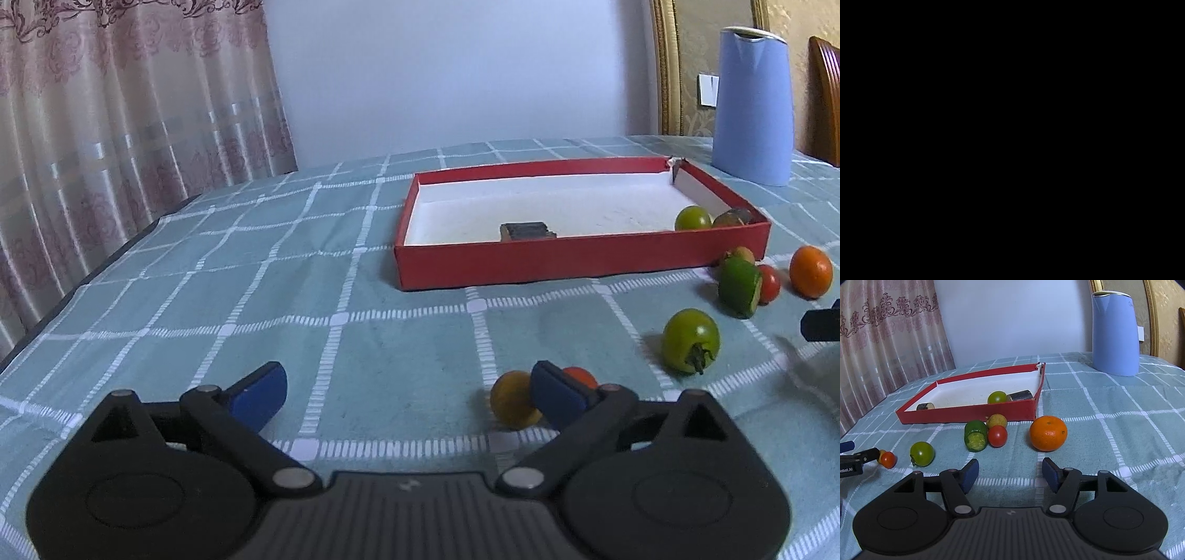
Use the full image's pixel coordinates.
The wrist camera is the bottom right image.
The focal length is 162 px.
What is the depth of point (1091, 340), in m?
0.829
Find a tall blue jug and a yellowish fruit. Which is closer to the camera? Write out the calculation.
Tall blue jug: at (1116, 332), depth: about 28.1 cm
Yellowish fruit: at (996, 420), depth: about 21.2 cm
Depths: 21.2 < 28.1
Closer: yellowish fruit
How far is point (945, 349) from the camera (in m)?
1.265
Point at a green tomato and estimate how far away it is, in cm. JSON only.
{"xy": [997, 397], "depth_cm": 25.6}
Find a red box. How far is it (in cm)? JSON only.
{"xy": [969, 414], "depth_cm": 24.7}
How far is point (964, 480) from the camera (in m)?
0.094
